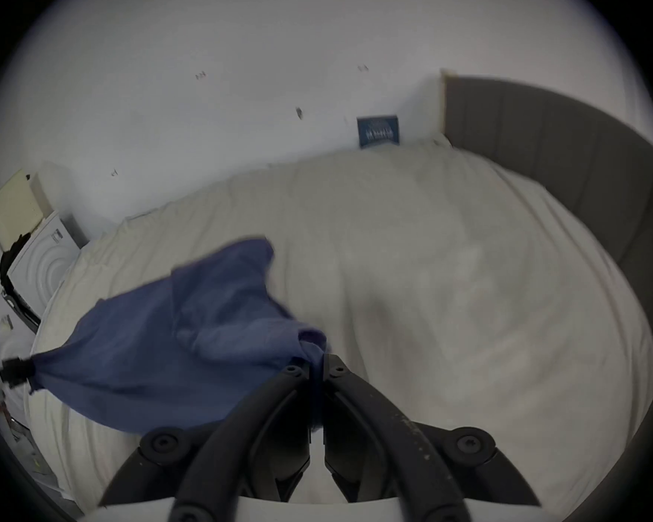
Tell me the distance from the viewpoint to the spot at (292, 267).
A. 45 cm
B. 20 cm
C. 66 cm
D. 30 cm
D

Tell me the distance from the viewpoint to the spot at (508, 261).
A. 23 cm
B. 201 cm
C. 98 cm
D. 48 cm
A

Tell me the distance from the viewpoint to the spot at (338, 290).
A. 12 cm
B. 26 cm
B

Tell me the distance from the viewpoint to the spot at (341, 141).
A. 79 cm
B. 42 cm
A

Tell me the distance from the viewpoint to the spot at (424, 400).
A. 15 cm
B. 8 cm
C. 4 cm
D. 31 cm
A

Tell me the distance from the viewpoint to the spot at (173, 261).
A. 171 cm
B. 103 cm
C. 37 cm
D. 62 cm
C

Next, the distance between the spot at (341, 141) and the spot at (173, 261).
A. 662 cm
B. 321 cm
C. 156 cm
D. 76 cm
D

